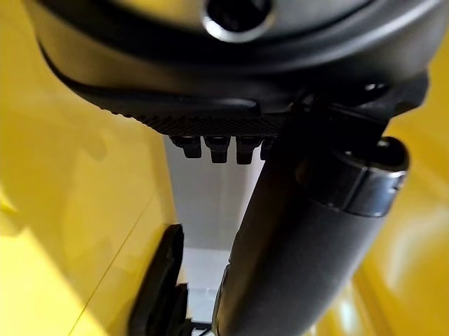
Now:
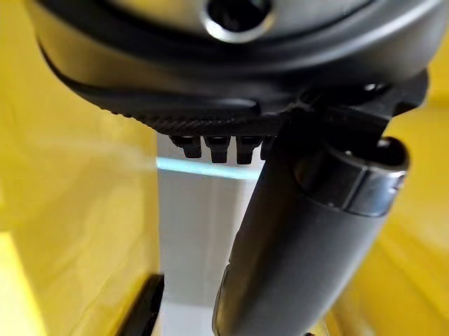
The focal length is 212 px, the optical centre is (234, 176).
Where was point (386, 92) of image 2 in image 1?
on the gripper
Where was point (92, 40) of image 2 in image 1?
on the gripper
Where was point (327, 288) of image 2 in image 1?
on the gripper
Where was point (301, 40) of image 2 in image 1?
on the gripper
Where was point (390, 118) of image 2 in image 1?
on the gripper
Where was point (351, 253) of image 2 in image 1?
on the gripper
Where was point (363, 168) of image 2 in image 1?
on the gripper
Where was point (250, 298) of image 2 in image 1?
on the gripper
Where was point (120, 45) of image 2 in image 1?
on the gripper
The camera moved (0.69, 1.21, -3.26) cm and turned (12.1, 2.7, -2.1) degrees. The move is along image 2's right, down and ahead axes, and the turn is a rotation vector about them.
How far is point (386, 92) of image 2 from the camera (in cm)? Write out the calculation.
Same point in image 1: it moves with the camera, so can't triangulate
Estimated depth ≈ 5.3 cm
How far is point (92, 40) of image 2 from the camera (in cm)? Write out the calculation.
Same point in image 1: it moves with the camera, so can't triangulate
Estimated depth ≈ 4.8 cm
